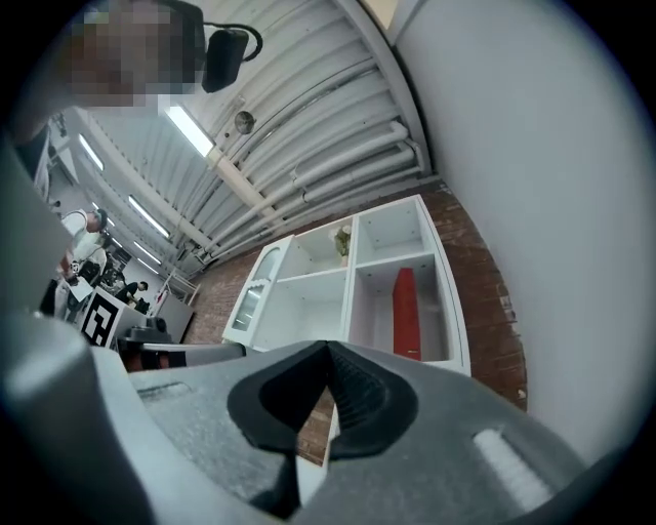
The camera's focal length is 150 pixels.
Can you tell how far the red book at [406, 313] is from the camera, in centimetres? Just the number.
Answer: 35.5
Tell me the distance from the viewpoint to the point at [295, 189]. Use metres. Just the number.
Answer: 1.378
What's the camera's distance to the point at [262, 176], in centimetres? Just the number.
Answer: 175.7
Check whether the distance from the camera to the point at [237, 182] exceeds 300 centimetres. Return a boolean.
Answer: False
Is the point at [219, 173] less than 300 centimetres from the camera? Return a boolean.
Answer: True
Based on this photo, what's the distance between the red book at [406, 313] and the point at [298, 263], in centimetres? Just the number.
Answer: 70.1
